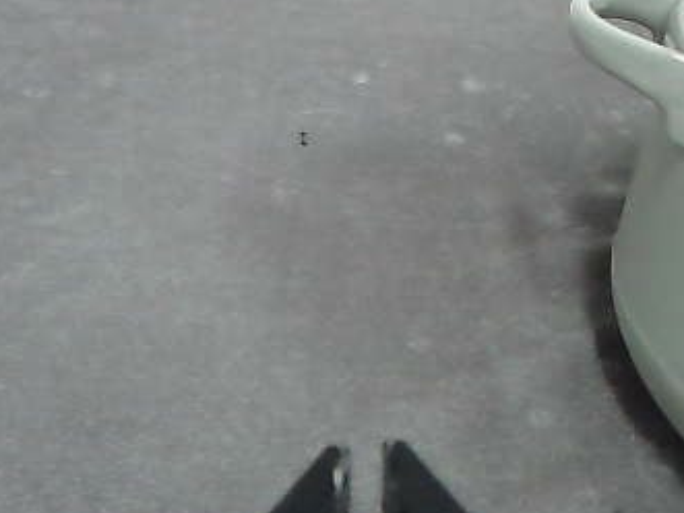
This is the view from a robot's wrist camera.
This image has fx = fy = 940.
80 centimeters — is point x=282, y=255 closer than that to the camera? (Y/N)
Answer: Y.
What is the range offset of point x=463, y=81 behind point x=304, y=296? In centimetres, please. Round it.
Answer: 19 centimeters.
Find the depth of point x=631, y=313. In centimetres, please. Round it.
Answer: 31 centimeters.
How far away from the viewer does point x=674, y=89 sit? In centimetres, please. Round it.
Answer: 26 centimeters.
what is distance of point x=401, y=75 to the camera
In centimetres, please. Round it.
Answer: 56 centimeters.
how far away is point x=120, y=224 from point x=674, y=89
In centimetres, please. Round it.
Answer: 23 centimeters.
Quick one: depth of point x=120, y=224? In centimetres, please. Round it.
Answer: 40 centimeters.
